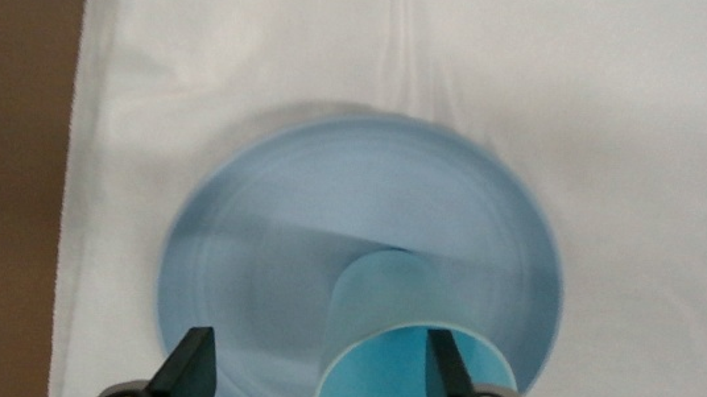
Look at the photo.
> fingertips to the blue plate at (267, 249), forward component along the approach axis only?
9.1 centimetres
> Question for the scene: gripper goes 10 centimetres ahead in its facing direction — is the blue cup at (406, 376) still beyond it?
no
> Which direction and how far sideways to align the fingertips with the blue cup at (406, 376)?
3.5 centimetres to the right
> in gripper frame, up/down to the blue plate at (267, 249)?
1.8 centimetres up
> How far above or below the gripper's pointing line does the blue cup at (406, 376) sit in the in-hand camera?
3.2 centimetres down
